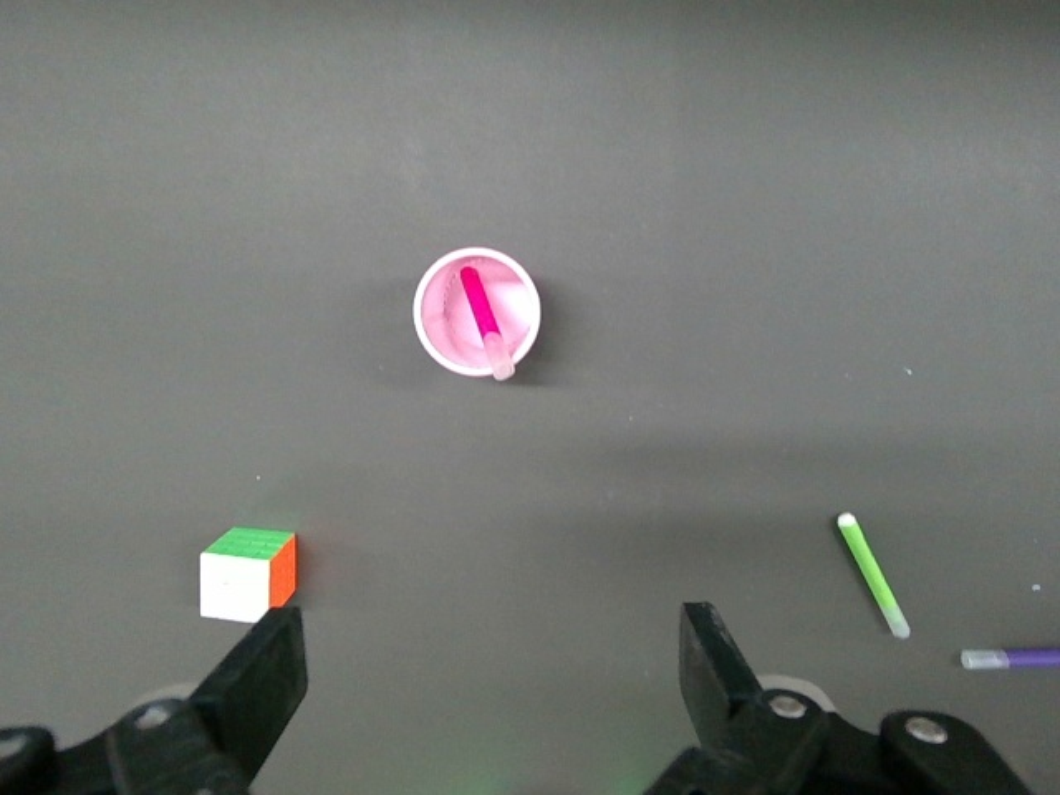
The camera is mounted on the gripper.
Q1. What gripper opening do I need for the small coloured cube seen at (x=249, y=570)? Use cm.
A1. I'd estimate 8.0 centimeters.

